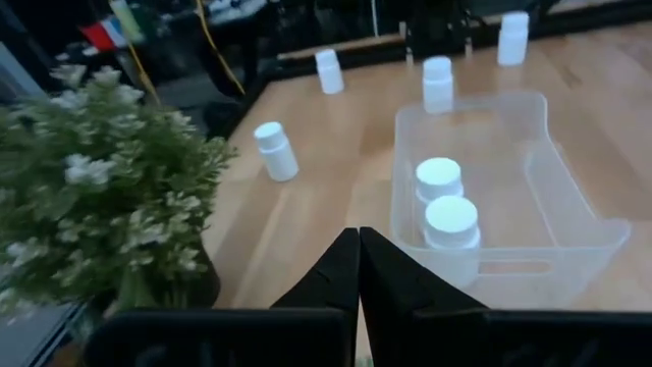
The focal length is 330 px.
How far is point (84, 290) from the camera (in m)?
0.20
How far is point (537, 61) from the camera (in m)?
0.54
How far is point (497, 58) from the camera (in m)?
0.58
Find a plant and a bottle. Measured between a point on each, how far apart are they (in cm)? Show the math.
Plant: at (112, 167), depth ≈ 19.2 cm
Bottle: at (272, 142), depth ≈ 41.4 cm
Offset across the image ≈ 7.2 cm
Depth offset = 41.4 − 19.2 = 22.2 cm
Straight-line distance = √(offset across the image² + depth offset²) = √(7.2² + 22.2²) = 23.3 cm
